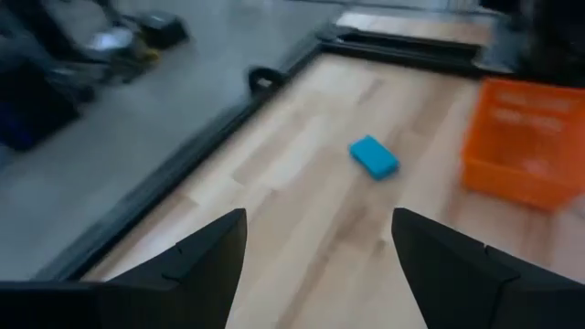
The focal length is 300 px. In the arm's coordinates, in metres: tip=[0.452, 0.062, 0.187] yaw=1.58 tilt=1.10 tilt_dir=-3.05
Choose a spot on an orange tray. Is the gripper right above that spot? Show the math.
Orange tray: pixel (525, 143)
Spot straight below the gripper: below the picture
Offset right in the picture ≈ 0.247 m
Offset up in the picture ≈ 0.212 m
Picture right, in the arm's axes = (cos(yaw), sin(yaw)) = (cos(1.58), sin(1.58)) = (-0.009, 1.000)
Picture up, in the arm's axes = (-sin(yaw), cos(yaw)) = (-1.000, -0.009)
Move = offset right × picture right + offset up × picture up = 0.247 × (-0.009, 1.000) + 0.212 × (-1.000, -0.009) = (-0.214, 0.245) m
Goal = tip + move = (0.452, 0.062) + (-0.214, 0.245) = (0.238, 0.307) m
Distance to move = √((-0.214)² + 0.245²) = 0.325 m
Lined up (within 0.02 m)? 0.325 ≥ 0.02, so no
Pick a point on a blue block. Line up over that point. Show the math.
Blue block: pixel (368, 151)
Spot straight below the gripper: below the picture
Offset right in the picture ≈ 0.053 m
Offset up in the picture ≈ 0.220 m
Picture right, in the arm's axes = (cos(yaw), sin(yaw)) = (cos(1.58), sin(1.58)) = (-0.009, 1.000)
Picture up, in the arm's axes = (-sin(yaw), cos(yaw)) = (-1.000, -0.009)
Move = offset right × picture right + offset up × picture up = 0.053 × (-0.009, 1.000) + 0.220 × (-1.000, -0.009) = (-0.220, 0.051) m
Goal = tip + move = (0.452, 0.062) + (-0.220, 0.051) = (0.232, 0.113) m
Distance to move = √((-0.220)² + 0.051²) = 0.226 m
Lined up before moving (within 0.02 m)? 0.226 ≥ 0.02, so no
